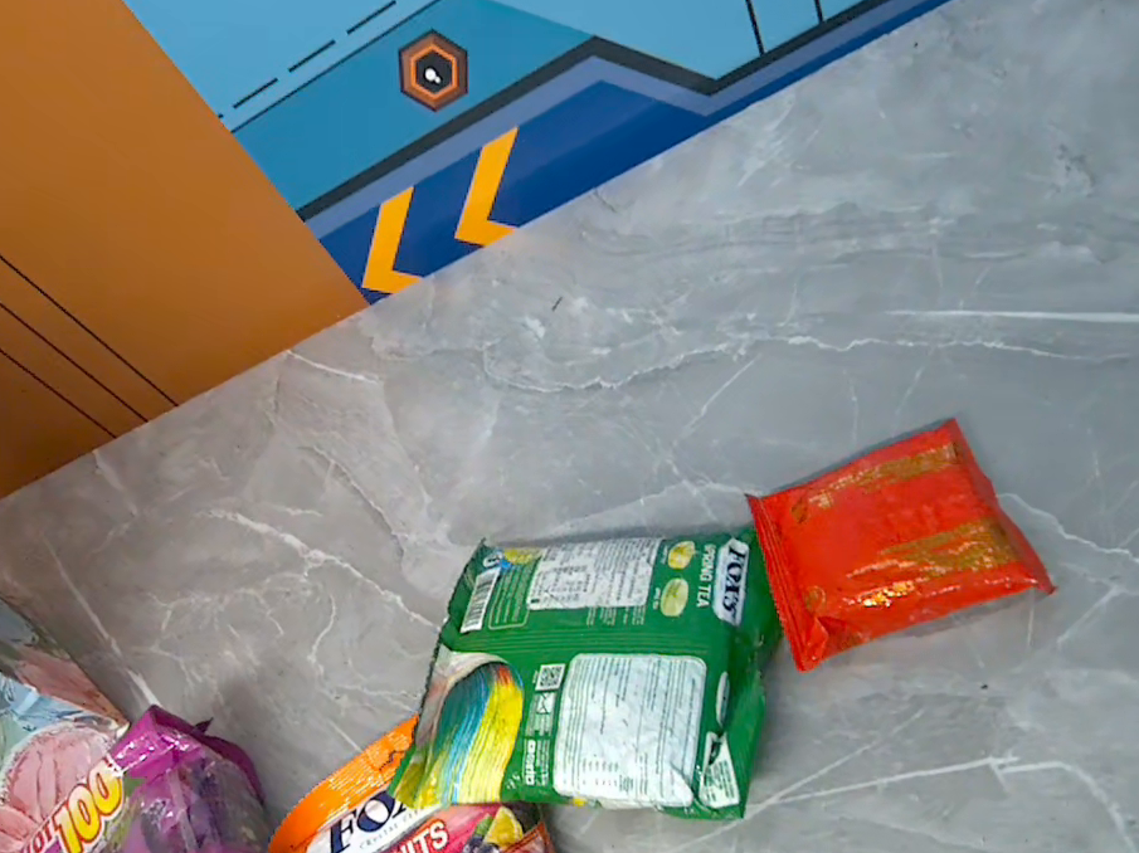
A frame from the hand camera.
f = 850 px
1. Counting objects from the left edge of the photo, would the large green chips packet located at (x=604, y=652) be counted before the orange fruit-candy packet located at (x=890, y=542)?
yes
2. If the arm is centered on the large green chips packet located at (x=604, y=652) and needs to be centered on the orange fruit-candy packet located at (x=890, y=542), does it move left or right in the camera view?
right
